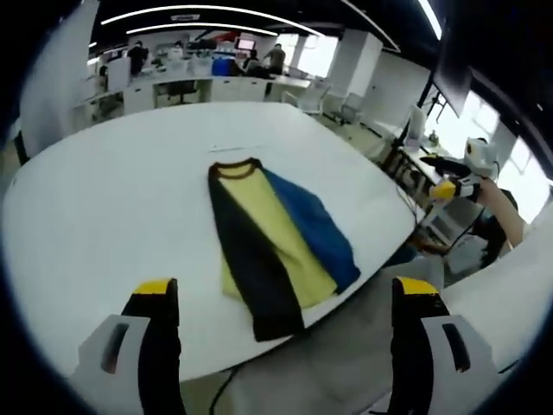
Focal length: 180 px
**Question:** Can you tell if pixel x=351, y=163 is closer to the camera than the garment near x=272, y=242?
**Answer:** Nope.

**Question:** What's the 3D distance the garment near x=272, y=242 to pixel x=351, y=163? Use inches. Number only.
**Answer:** 22.7

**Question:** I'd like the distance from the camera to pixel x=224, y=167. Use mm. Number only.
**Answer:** 509

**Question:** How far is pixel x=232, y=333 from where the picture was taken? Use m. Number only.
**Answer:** 0.235

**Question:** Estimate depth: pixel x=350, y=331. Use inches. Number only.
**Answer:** 10.8

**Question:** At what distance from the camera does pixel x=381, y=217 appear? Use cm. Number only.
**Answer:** 54.8

